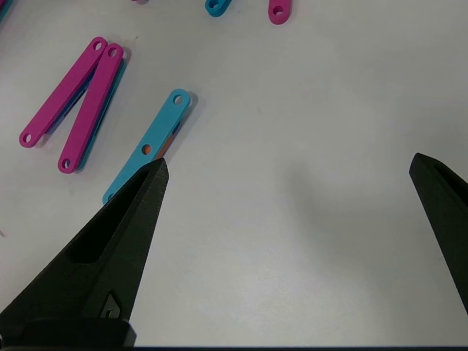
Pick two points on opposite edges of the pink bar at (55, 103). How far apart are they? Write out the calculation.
Real size ≈ 13.0 cm
Endpoints: (23, 146), (105, 39)
Apparent size = √((105 - 23)² + (146 - 39)²) = 135 px
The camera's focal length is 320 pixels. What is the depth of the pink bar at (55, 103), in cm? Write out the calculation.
Distance = focal length · real size / apparent size = 320 · 13.0 / 135 = 30.8 cm
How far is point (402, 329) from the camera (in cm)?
20.6
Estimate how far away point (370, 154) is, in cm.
23.3
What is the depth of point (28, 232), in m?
0.297
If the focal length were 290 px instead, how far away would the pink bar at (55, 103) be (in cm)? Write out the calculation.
Distance = focal length · real size / apparent size = 290 · 13.0 / 135 = 27.9 cm
